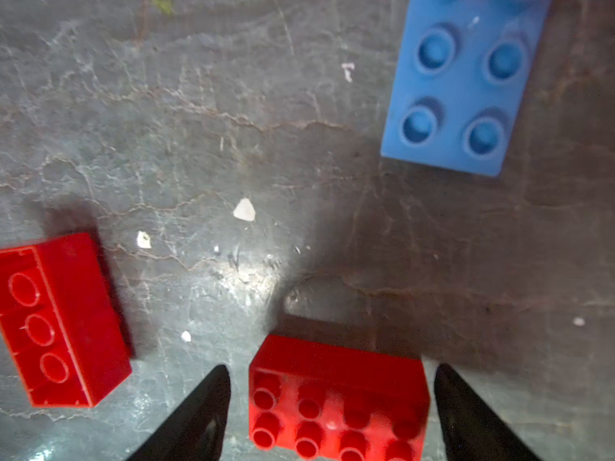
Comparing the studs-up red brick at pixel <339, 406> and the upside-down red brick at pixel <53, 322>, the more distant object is the upside-down red brick.
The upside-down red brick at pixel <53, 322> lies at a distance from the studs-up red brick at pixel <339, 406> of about 114 millimeters.
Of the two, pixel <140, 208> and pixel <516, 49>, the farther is pixel <140, 208>.
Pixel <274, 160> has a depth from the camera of 101 millimeters.
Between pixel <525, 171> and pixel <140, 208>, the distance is 143 millimeters.
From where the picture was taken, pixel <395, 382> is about 94 millimeters away.
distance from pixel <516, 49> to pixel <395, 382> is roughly 97 millimeters
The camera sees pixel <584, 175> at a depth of 77 millimeters.
